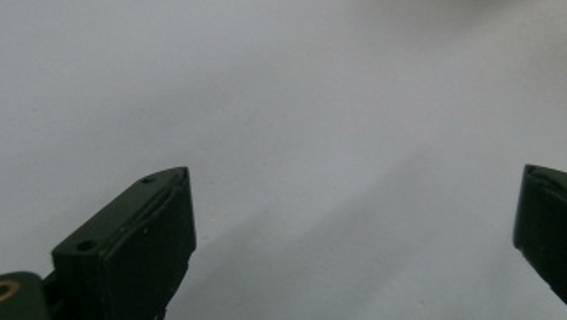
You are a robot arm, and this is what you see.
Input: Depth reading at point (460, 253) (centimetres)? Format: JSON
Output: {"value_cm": 12}
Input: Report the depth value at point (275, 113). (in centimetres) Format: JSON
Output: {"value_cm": 15}
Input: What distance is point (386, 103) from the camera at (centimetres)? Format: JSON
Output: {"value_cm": 16}
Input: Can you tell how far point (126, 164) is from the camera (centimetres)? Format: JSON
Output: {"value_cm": 14}
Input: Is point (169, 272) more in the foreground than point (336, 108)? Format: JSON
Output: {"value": true}
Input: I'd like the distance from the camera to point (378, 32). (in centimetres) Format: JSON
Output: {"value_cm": 18}
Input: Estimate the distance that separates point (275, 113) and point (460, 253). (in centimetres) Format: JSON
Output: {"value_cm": 9}
